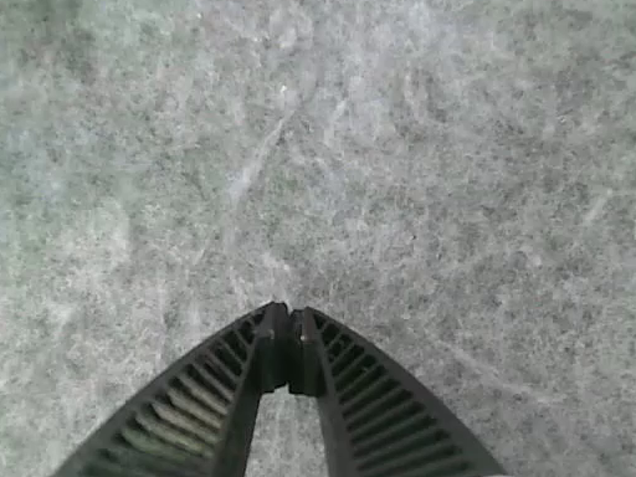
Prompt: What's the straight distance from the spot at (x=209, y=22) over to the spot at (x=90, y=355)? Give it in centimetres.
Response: ~8.8 cm.

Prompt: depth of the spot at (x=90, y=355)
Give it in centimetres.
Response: ~13.7 cm.

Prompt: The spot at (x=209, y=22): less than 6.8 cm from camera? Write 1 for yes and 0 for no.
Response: 0

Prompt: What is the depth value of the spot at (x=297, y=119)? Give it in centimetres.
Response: ~14.3 cm.

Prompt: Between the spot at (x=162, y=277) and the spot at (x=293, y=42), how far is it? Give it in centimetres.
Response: ~6.8 cm.

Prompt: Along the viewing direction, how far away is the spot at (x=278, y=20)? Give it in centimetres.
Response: ~14.6 cm.

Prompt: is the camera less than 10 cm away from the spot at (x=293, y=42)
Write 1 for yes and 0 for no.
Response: 0

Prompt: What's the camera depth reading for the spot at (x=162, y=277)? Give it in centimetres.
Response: ~13.9 cm.

